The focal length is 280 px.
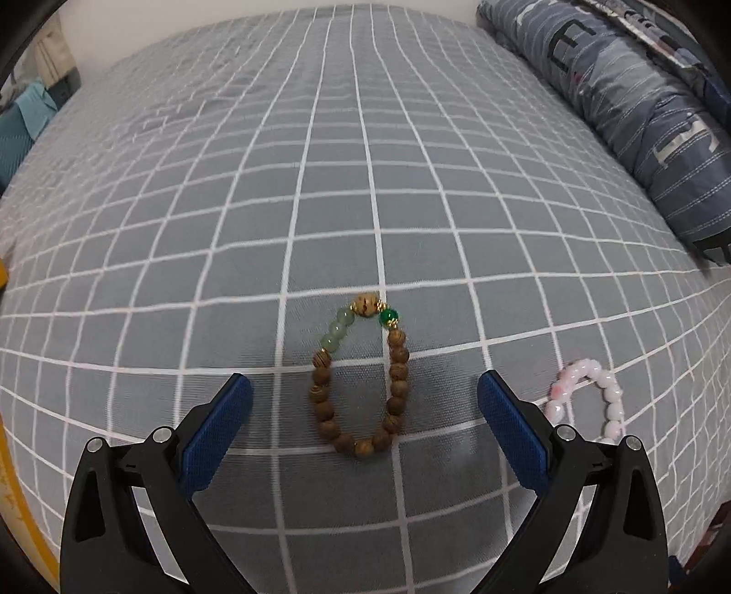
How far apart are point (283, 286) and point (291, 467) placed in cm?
8.6

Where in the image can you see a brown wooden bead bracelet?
(360, 379)

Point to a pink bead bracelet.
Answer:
[589, 397]

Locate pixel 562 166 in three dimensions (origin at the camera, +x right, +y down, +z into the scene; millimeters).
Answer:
(230, -156, 237)

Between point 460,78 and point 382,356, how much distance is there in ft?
1.555

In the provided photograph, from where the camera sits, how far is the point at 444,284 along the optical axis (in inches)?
5.71

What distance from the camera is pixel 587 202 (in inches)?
8.11

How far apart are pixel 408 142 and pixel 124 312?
10.01 inches

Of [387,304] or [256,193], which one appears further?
[256,193]

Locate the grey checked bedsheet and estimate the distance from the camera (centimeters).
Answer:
(319, 182), 18.0 centimeters

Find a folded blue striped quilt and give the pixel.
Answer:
[640, 105]

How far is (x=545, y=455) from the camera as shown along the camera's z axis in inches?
2.25

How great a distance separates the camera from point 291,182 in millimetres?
179

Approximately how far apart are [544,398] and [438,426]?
0.061 metres

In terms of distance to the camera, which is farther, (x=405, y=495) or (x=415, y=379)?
(x=415, y=379)

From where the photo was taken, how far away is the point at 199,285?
13.5 centimetres

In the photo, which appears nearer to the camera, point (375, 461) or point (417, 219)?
point (375, 461)

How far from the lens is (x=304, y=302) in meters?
0.135

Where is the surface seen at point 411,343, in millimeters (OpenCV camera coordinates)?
(22, 20, 128)

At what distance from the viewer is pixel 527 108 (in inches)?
12.51

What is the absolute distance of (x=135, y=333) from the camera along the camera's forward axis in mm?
118
